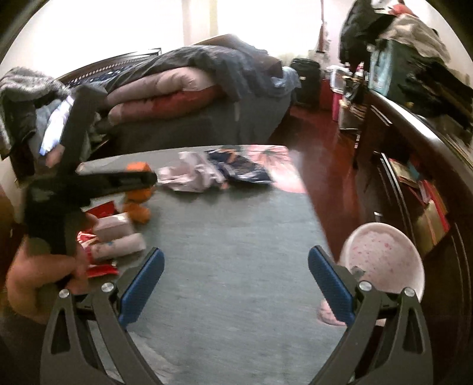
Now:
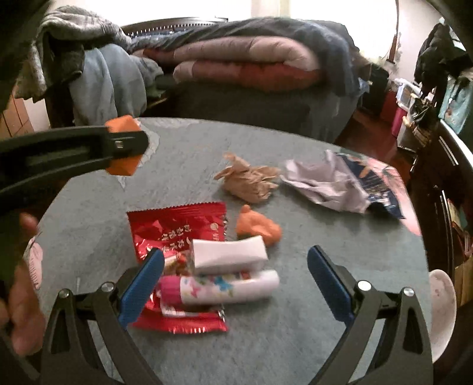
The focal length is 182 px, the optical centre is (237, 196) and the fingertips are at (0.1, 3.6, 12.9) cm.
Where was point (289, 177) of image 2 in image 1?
[162, 179]
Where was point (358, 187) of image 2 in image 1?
[203, 170]
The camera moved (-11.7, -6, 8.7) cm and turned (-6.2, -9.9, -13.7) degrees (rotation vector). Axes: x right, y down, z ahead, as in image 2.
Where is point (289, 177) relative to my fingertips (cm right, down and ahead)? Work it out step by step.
Same point in image 1: (162, 179)
Lens distortion: too large to triangulate
Depth ~ 20.2 cm
Right of the camera ~ 6.0 cm
Down from the camera ~ -2.2 cm
Offset = (right, down, depth) - fingertips = (6.0, -2.2, 20.2) - (0.1, 3.6, 12.9) = (5.9, -5.8, 7.3) cm
Is that point where the fingertips would close? no
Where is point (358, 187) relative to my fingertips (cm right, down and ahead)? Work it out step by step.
Same point in image 1: (203, 170)
Lens distortion: too large to triangulate
Depth ~ 16.1 cm
Right of the camera ~ 12.8 cm
Down from the camera ~ -1.0 cm
Offset = (right, down, depth) - fingertips = (12.8, -1.0, 16.1) - (0.1, 3.6, 12.9) = (12.7, -4.6, 3.2) cm
Is that point where the fingertips would close? no
